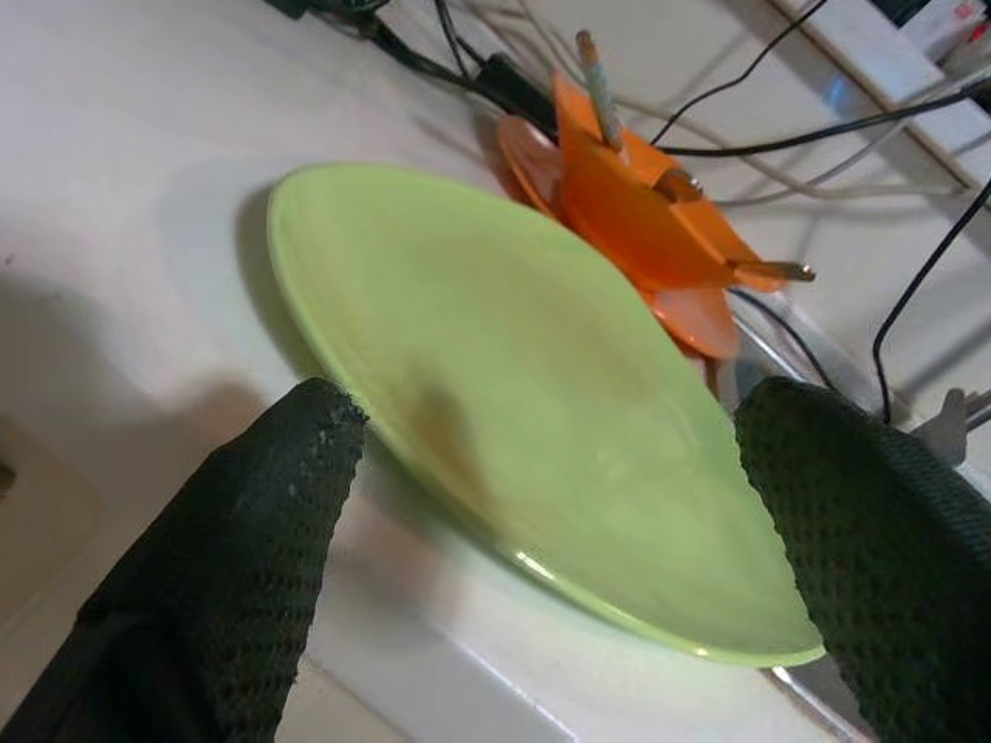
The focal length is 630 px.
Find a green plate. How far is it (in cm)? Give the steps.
Location: (500, 355)
Edge pixels: (351, 165), (744, 663)
Span in the image = √((744 − 351)² + (663 − 165)²) = 634 px
Real span ≈ 21.1 cm
Distance = focal length × real span ÷ span in the image = 630 × 21.1 ÷ 634 = 21.0 cm
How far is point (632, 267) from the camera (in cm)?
39.6
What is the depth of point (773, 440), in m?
0.092
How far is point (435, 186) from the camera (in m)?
0.280
